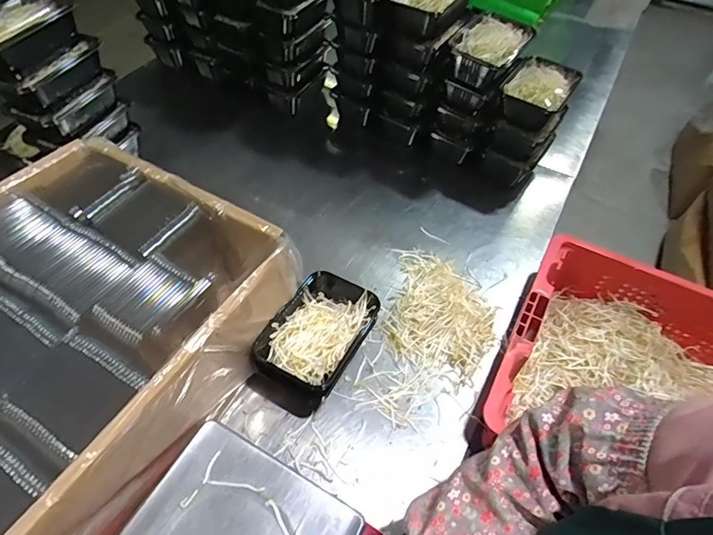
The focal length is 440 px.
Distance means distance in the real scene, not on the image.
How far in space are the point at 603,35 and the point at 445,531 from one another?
1679mm

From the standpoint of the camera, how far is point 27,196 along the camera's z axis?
0.64 meters

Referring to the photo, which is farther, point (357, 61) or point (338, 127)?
point (338, 127)

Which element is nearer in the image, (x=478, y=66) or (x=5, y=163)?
(x=478, y=66)

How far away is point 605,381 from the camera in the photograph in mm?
728

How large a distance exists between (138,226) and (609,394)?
34.66 inches

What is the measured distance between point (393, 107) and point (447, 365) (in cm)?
56.9

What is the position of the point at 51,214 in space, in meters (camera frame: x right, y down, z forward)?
(-0.426, -0.074, 0.618)

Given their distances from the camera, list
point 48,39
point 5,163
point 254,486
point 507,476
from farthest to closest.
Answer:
point 5,163 > point 48,39 > point 254,486 > point 507,476

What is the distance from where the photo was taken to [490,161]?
36.45 inches

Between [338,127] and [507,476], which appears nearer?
[507,476]

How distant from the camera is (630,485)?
311mm

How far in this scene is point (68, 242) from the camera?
595 mm

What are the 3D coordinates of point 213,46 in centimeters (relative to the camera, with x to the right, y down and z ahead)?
(-34.3, -53.0, 105.9)

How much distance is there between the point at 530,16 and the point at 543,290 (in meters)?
1.08

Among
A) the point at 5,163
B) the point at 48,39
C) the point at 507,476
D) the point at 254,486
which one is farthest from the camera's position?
the point at 5,163

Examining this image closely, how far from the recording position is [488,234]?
34.72 inches

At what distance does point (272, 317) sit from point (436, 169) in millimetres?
564

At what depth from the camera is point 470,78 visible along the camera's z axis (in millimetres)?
819

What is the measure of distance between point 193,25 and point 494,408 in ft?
3.46

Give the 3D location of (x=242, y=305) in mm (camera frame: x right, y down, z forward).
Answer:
(-141, 47, 547)

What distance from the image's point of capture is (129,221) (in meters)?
0.91

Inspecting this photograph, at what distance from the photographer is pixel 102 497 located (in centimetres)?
44.1
